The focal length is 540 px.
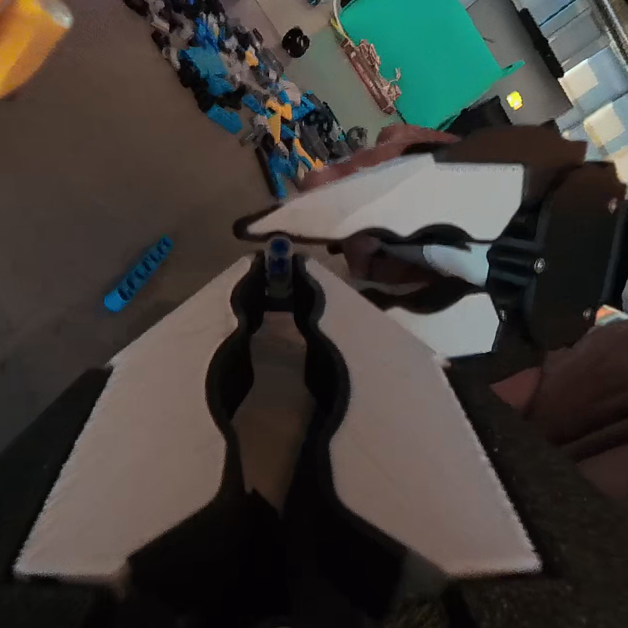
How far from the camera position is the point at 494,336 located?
0.206 meters

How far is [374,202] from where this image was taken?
158 millimetres

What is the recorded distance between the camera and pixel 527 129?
18.4 cm

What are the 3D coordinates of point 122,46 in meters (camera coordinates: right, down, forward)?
(-0.119, -0.165, 0.325)

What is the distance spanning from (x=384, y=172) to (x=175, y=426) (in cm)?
10.7

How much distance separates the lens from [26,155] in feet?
0.679

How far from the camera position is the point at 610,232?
219mm

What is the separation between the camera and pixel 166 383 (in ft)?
0.293

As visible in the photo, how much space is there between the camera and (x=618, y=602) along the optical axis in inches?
2.45

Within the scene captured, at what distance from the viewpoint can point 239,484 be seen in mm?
75

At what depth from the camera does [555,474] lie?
0.078 meters

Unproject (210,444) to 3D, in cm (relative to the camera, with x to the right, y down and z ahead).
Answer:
(-1.6, 1.9, 7.9)

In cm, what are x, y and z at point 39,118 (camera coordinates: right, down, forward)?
(-11.9, -8.4, 22.5)
